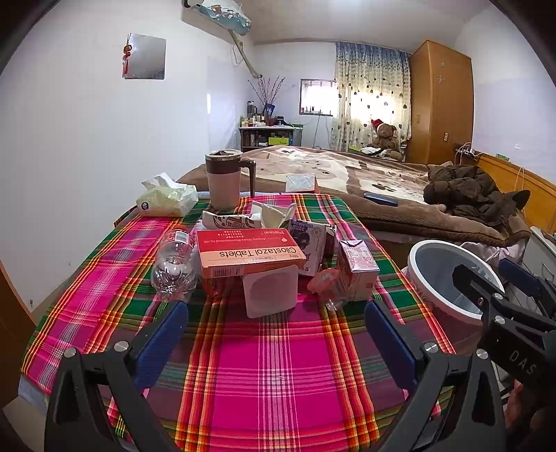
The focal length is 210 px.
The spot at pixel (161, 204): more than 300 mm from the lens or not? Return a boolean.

True

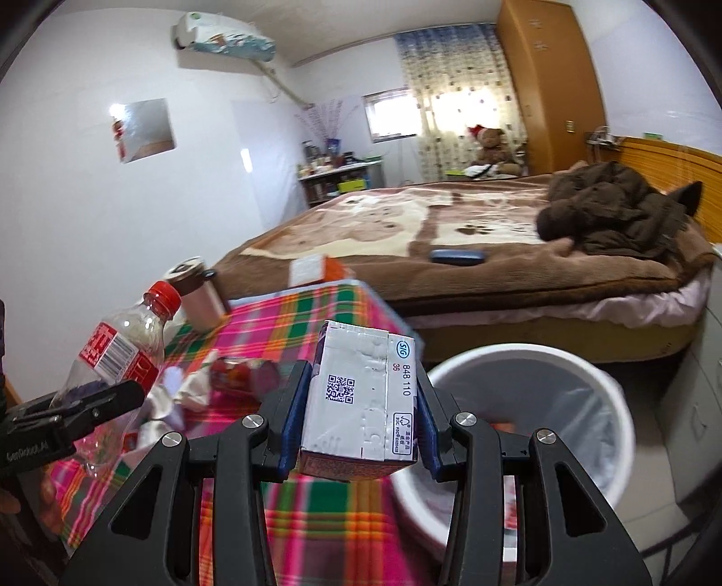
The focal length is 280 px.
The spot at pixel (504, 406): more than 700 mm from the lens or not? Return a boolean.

False

